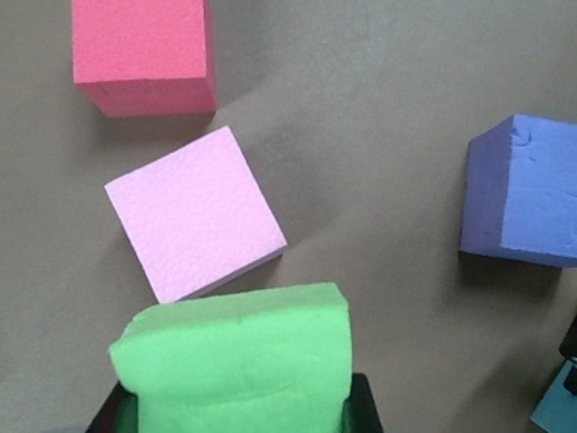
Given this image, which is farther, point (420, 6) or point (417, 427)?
point (420, 6)

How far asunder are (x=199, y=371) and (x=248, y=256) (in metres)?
0.119

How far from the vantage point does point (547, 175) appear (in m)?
0.267

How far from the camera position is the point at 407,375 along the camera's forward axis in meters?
0.312

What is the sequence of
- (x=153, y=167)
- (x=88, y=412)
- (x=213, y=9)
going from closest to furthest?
(x=153, y=167), (x=88, y=412), (x=213, y=9)

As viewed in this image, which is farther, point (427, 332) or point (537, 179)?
point (427, 332)

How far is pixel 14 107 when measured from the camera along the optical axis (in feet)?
1.050

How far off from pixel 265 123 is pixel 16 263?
0.500 feet

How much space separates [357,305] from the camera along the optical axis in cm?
31.5

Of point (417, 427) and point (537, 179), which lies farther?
point (417, 427)

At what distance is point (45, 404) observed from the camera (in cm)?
30.4

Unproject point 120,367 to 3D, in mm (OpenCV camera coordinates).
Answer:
(-39, 35, 138)

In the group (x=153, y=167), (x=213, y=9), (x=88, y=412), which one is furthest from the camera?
(x=213, y=9)

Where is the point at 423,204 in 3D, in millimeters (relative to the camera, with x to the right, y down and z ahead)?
(73, -7, 323)

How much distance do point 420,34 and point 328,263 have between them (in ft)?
0.460

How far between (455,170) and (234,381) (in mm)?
224

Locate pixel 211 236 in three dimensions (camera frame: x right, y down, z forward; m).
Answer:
(-0.033, 0.008, 0.256)

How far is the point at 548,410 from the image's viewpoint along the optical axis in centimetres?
29.6

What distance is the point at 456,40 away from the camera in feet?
1.098

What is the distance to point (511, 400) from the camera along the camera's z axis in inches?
12.34

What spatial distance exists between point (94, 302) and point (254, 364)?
19.6 centimetres

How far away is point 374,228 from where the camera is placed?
1.051 ft

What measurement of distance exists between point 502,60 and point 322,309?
25.1 cm
